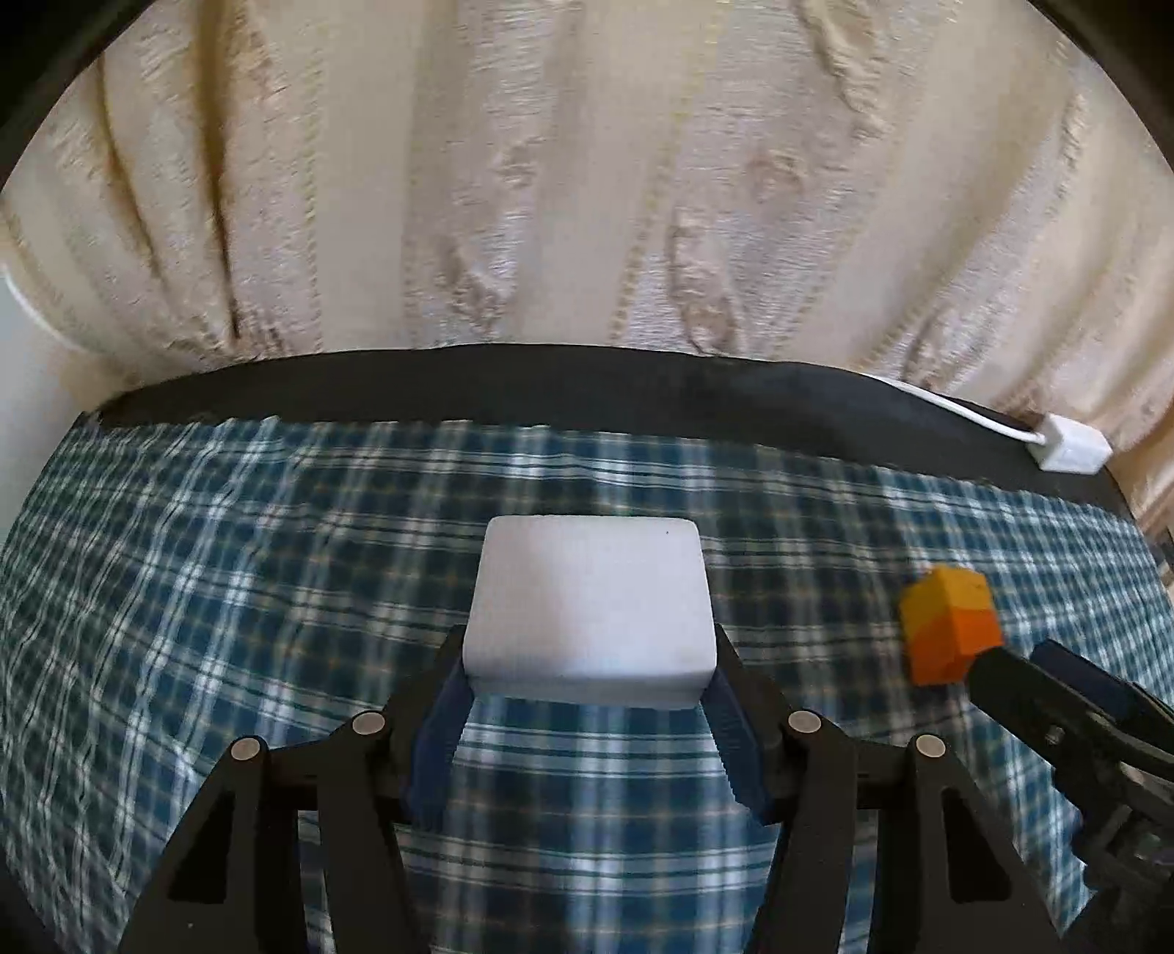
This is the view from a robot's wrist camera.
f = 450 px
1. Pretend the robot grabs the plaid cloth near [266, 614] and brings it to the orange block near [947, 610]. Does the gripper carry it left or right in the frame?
right
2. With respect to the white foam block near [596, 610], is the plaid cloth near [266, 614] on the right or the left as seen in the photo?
left
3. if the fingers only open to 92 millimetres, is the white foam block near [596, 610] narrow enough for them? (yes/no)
Yes.
